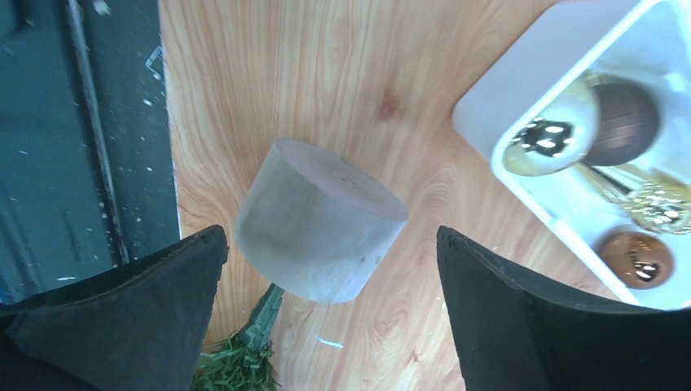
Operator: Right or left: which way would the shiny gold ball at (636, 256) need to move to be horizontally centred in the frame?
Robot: Left
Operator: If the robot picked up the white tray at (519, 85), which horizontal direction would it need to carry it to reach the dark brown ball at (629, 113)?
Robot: Right
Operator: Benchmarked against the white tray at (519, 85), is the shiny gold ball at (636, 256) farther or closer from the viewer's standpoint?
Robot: Farther
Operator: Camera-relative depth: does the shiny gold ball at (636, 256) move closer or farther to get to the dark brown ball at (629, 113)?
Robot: Closer
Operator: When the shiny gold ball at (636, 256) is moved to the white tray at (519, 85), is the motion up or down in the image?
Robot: Up
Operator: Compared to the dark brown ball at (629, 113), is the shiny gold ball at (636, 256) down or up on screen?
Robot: Down
